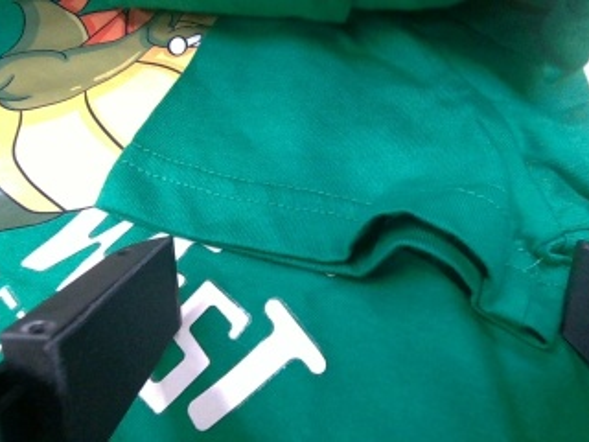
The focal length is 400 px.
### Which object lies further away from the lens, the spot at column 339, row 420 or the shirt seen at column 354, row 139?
The shirt seen at column 354, row 139.

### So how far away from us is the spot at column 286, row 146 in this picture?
About 102 millimetres.

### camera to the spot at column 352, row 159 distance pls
About 97 millimetres.

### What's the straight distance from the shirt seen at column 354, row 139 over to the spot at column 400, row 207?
About 25 millimetres.

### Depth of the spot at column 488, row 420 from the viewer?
About 71 millimetres.

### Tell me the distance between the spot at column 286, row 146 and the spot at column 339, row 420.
About 63 millimetres.

